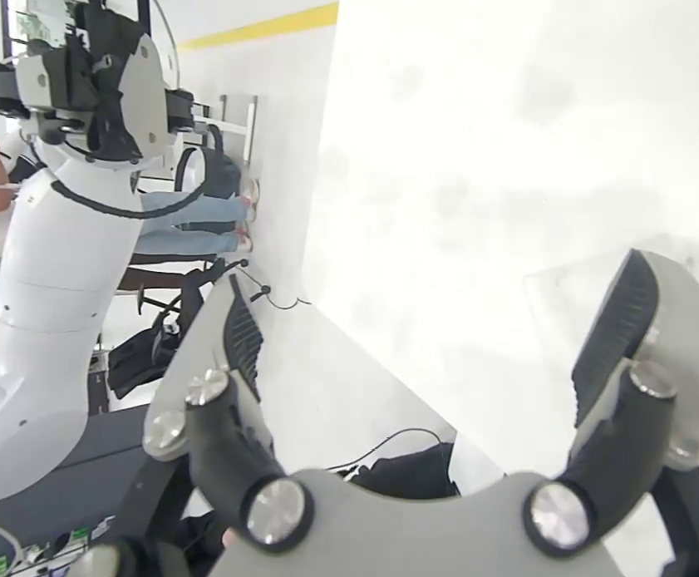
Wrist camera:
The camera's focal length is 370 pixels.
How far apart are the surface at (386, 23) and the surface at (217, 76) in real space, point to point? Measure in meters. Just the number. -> 3.35
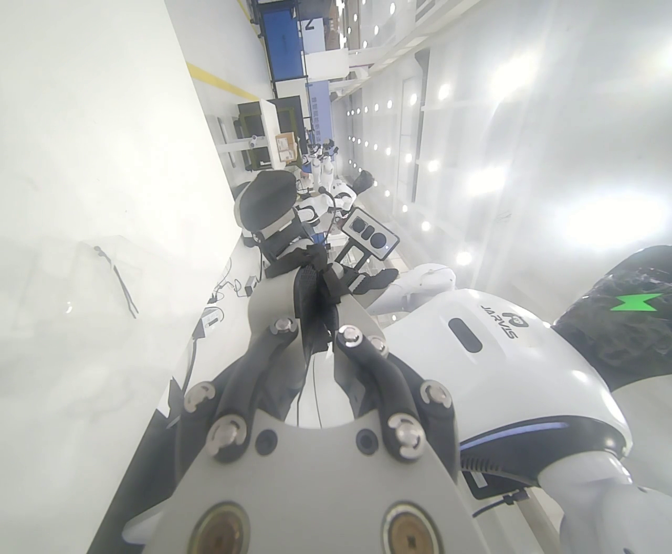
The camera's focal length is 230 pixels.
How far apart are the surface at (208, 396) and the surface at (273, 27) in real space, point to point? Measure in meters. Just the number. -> 6.23
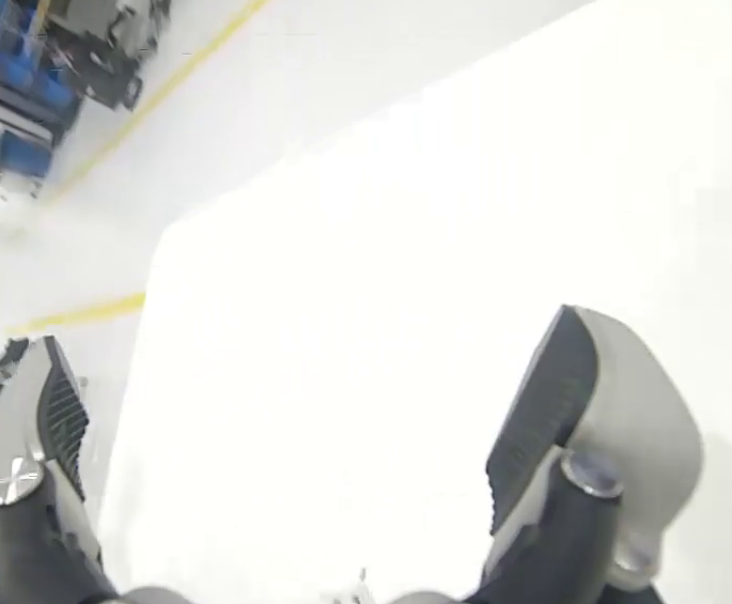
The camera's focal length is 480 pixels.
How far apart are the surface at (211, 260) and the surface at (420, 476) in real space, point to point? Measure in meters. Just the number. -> 0.41
